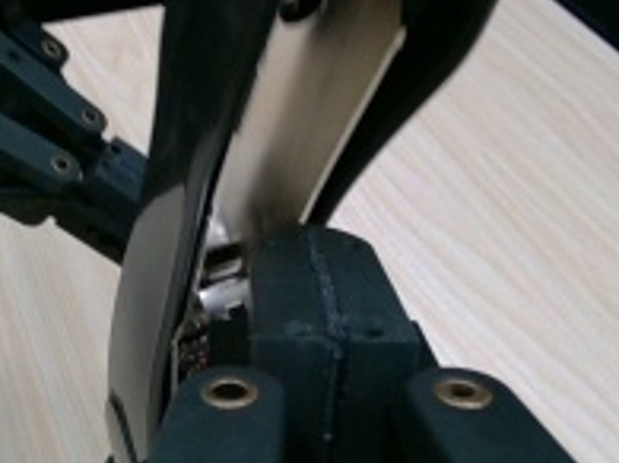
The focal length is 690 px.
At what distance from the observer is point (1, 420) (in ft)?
0.890

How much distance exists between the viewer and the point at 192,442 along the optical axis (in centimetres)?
6.4

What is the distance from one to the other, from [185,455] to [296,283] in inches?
1.36

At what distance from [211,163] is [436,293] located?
28.8 centimetres

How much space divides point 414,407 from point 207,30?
1.83 inches

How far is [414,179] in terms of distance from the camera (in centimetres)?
41.0

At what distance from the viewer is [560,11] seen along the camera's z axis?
0.566 meters

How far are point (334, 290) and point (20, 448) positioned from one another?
226 mm

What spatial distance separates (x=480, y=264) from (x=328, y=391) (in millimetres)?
307

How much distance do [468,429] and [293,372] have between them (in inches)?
0.83

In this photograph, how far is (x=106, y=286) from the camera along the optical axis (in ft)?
1.057

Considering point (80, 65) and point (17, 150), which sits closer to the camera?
point (17, 150)

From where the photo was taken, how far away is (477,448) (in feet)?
0.214

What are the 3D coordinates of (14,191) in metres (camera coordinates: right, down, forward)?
(-0.068, -0.009, 0.153)

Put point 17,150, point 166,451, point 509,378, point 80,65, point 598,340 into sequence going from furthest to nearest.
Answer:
point 80,65
point 598,340
point 509,378
point 17,150
point 166,451

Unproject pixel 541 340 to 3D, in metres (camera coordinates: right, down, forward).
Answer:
(0.113, 0.054, 0.350)

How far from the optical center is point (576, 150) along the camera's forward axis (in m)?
0.454

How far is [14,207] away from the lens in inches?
6.17

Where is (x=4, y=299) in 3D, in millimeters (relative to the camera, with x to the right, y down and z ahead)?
(-141, 32, 308)

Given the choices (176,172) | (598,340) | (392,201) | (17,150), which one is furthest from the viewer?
(392,201)

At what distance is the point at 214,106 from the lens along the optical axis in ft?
0.259

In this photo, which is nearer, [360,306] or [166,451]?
[166,451]

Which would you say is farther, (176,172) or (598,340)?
(598,340)
